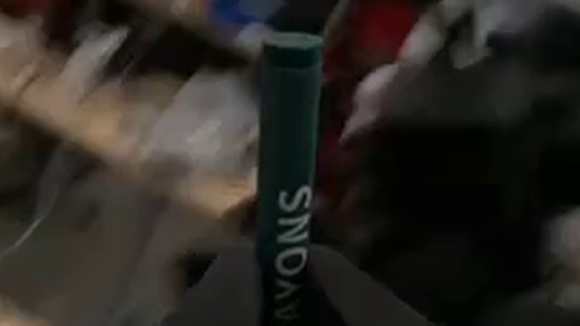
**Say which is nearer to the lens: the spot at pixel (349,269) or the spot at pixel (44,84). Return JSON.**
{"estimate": "spot at pixel (349,269)"}

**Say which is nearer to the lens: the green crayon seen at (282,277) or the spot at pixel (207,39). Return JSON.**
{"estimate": "green crayon seen at (282,277)"}

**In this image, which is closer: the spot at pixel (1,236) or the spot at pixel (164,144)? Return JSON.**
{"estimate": "spot at pixel (164,144)"}

